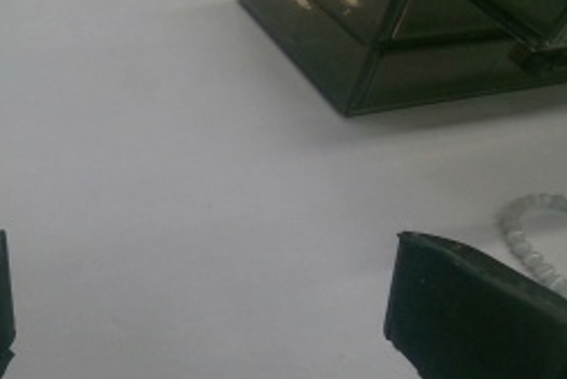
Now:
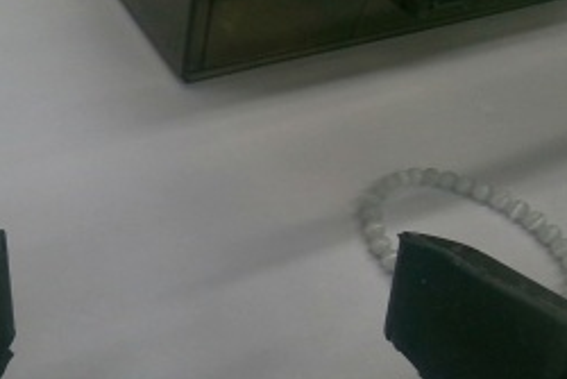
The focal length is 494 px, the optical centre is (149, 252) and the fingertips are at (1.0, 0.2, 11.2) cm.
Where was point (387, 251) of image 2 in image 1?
[528, 252]
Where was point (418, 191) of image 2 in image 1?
[546, 212]
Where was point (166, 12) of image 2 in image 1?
[333, 62]
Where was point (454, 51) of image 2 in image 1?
out of view
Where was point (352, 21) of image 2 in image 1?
[482, 77]
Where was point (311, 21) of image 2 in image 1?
[450, 75]
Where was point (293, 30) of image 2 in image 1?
[435, 81]
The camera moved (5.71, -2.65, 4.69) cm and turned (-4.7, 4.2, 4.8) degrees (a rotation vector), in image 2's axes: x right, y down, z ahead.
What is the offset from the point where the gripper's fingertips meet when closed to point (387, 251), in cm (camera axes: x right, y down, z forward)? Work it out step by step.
In image 1: (528, 252)
Lens distortion: small
With the camera's turn undone = (528, 252) rotated by (4.7, -4.2, -4.8) degrees = (473, 184)
Disparity in x = 473 - 387 = 86 px
Pixels from centre = 473 - 149 = 324 px
Depth = (focal length × move right - pixels from centre × move ahead) / disparity = (494 × 5.71 - 324 × 4.69) / 86 = (2820.74 - 1519.56) / 86 = 1301.18 / 86 = 15.1 cm
Right of the camera = (x - centre x) × depth / focal length = (387 - 149) × 15.1 / 494 = 7.3 cm
Down from the camera = (y - centre y) × depth / focal length = (251 - 252) × 15.1 / 494 = 0.0 cm
From the fingertips = (right, down, depth) - fingertips = (7.3, 0.0, 15.1) - (1.0, 0.2, 11.2) = (6.3, -0.2, 3.9) cm
Is that point where the fingertips would close? no
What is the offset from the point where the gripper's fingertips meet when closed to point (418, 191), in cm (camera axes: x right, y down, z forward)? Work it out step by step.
In image 1: (546, 212)
Lens distortion: small
With the camera's turn undone = (546, 212) rotated by (4.7, -4.2, -4.8) degrees = (488, 144)
Disparity in x = 488 - 418 = 70 px
Pixels from centre = 488 - 149 = 339 px
Depth = (focal length × move right - pixels from centre × move ahead) / disparity = (494 × 5.71 - 339 × 4.69) / 70 = (2820.74 - 1589.91) / 70 = 1230.83 / 70 = 17.6 cm
Right of the camera = (x - centre x) × depth / focal length = (418 - 149) × 17.6 / 494 = 9.6 cm
Down from the camera = (y - centre y) × depth / focal length = (191 - 252) × 17.6 / 494 = -2.2 cm
From the fingertips = (right, down, depth) - fingertips = (9.6, -2.2, 17.6) - (1.0, 0.2, 11.2) = (8.6, -2.4, 6.4) cm
Is that point where the fingertips would close? no
